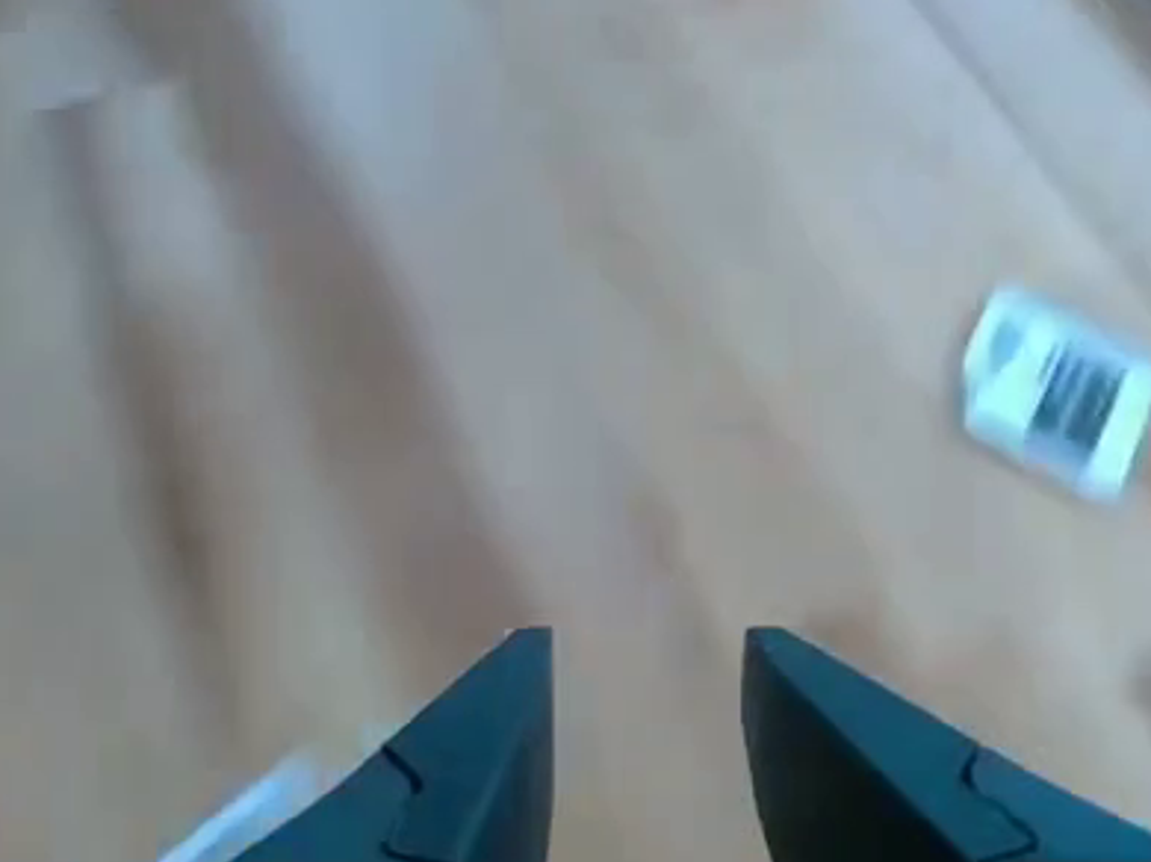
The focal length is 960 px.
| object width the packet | 2.3 in |
